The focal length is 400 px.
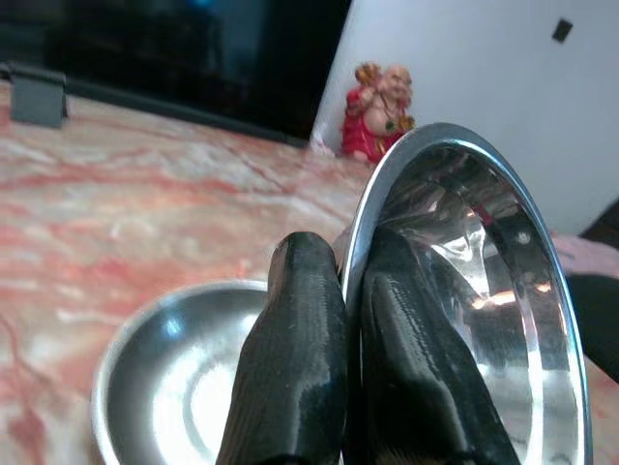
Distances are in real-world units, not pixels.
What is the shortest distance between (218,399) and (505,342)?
0.165 m

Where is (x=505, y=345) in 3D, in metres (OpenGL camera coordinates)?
(0.088, -0.052, -0.178)

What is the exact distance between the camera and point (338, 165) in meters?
0.928

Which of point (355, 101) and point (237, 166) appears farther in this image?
point (355, 101)

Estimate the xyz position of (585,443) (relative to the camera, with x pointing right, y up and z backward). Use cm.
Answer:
(10.8, -8.3, -15.4)

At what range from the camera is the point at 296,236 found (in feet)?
0.286

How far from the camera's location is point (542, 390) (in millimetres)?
170

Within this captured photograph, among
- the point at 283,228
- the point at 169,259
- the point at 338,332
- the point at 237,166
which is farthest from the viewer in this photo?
the point at 237,166

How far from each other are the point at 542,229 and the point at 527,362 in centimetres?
6.1

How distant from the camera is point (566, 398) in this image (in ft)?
0.542

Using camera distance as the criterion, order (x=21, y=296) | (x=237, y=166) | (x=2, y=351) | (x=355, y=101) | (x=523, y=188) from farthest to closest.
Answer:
1. (x=355, y=101)
2. (x=237, y=166)
3. (x=21, y=296)
4. (x=2, y=351)
5. (x=523, y=188)

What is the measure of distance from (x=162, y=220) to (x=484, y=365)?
366 mm

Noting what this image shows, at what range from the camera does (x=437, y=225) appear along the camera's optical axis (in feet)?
0.550

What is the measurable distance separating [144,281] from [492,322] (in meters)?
0.272

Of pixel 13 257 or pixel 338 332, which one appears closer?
pixel 338 332

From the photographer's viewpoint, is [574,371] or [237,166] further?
[237,166]

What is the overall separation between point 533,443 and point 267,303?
153mm

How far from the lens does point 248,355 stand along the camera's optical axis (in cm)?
6.2

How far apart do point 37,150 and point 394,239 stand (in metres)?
0.574

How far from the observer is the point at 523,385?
172 mm

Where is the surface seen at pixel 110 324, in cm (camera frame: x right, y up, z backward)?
(-14.4, -6.6, -27.9)

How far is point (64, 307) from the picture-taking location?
28.1 cm

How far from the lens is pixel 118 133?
25.98 inches
